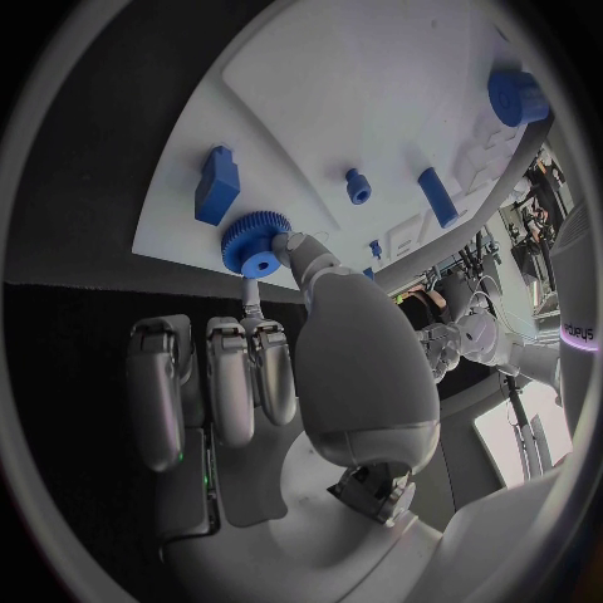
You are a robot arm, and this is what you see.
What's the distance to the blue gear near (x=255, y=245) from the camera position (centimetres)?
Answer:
11.7
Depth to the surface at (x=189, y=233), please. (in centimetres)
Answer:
9.7
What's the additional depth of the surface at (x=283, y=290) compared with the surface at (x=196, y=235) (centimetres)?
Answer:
15.9
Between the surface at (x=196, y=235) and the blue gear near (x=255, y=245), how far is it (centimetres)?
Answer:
4.3
